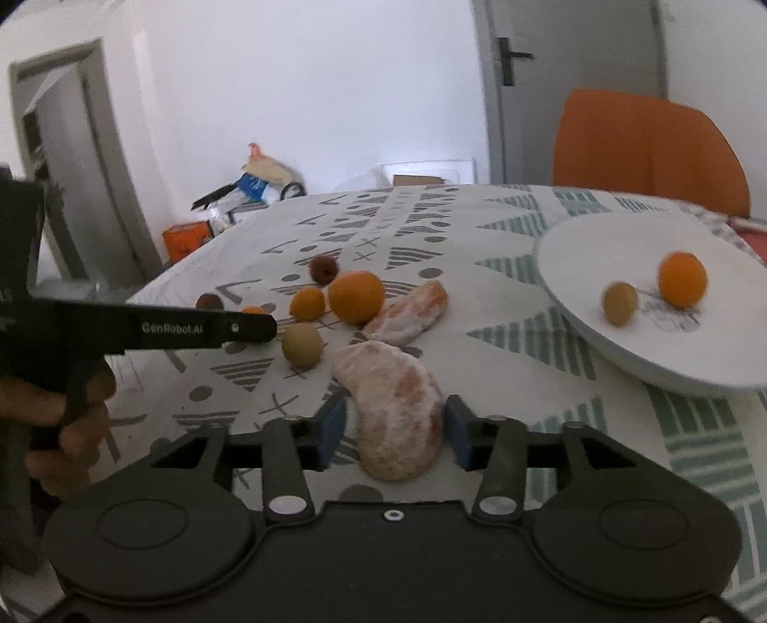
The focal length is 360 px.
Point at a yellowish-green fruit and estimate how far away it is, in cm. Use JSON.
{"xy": [301, 344], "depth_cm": 20.8}
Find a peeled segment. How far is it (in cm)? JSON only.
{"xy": [391, 412], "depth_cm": 12.9}
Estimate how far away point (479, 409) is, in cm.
16.8
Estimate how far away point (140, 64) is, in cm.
156.2
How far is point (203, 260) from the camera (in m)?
0.40
